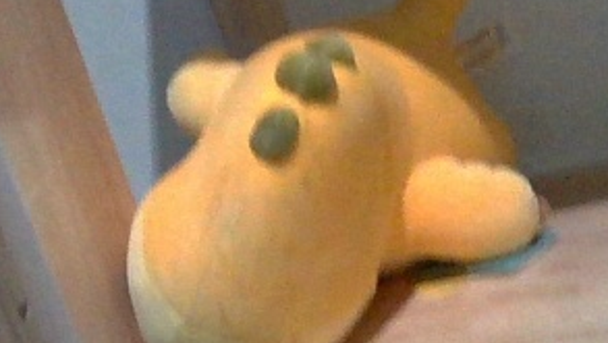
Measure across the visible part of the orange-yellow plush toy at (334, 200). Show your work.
True size ≈ 10.7 cm
Endpoints: (264, 46), (375, 290)
Apparent size = √((375 - 264)² + (290 - 46)²) = 268 px
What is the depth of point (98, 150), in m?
0.348
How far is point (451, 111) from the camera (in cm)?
38.2
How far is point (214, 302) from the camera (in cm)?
29.7
